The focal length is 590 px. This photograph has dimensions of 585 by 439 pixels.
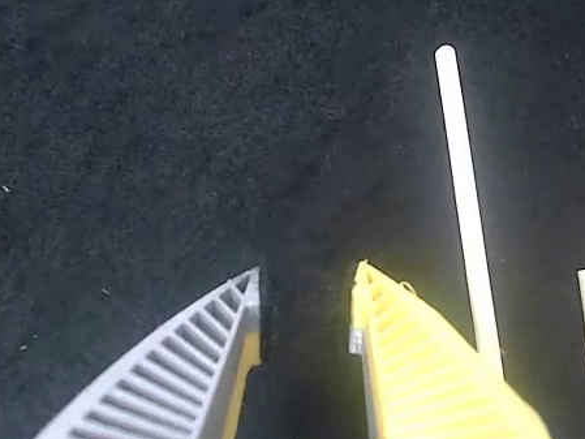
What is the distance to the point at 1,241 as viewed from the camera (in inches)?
6.51

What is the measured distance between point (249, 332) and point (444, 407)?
0.131 feet

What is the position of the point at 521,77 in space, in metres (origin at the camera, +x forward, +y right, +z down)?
(0.183, 0.074, -0.046)

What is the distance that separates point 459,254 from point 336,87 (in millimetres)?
63

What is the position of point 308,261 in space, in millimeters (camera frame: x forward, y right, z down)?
(166, 4, 12)

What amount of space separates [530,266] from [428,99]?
0.195ft

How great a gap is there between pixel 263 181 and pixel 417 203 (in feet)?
0.150

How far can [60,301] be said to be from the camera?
16.1 centimetres

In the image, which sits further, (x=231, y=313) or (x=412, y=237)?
(x=412, y=237)

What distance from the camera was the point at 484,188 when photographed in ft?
0.565

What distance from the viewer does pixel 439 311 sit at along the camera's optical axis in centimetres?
16.1

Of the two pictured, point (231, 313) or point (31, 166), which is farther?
point (31, 166)

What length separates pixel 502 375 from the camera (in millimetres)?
156

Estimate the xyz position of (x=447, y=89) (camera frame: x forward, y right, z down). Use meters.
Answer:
(0.181, 0.049, -0.041)

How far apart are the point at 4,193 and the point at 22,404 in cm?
5.6

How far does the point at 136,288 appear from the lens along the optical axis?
0.162 m

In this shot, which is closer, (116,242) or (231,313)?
(231,313)

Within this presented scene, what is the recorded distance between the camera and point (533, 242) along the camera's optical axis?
168 mm

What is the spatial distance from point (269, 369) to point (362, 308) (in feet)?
0.135

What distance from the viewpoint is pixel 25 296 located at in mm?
161

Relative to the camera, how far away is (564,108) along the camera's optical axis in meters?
0.180
